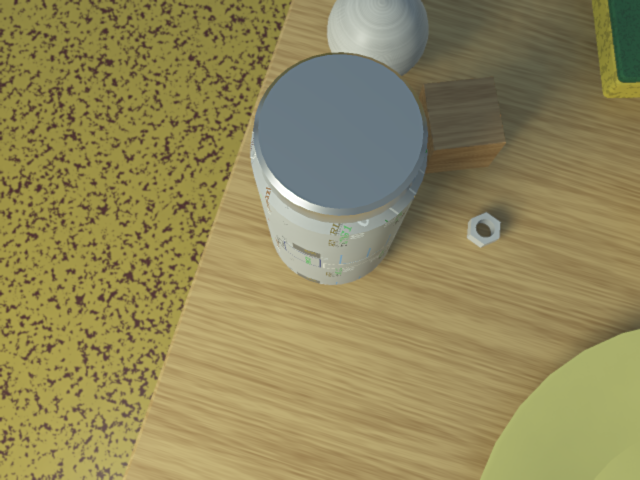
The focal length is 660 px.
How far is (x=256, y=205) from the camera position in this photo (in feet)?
1.243

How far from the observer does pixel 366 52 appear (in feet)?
1.155

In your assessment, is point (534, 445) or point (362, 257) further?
point (534, 445)

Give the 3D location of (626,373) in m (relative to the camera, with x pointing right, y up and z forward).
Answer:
(0.159, -0.069, 0.344)

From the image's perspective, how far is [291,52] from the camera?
0.401 metres

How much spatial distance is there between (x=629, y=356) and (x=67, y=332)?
1132 millimetres

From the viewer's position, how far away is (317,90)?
0.796 feet

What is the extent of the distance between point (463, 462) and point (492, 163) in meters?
0.167

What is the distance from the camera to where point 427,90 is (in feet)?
1.162

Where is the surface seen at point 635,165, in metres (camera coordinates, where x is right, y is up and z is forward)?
(0.184, 0.043, 0.385)

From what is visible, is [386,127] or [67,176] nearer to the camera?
[386,127]

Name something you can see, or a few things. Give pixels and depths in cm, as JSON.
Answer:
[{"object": "jar", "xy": [337, 163], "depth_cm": 23.6}, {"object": "ball", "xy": [380, 30], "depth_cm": 34.6}]

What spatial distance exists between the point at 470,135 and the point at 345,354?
13.5 centimetres

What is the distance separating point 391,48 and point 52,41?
49.64 inches

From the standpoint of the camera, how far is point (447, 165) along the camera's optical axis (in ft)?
1.225

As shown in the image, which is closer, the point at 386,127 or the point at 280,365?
the point at 386,127

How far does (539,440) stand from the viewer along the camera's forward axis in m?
0.336

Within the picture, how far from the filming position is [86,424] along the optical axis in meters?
1.229
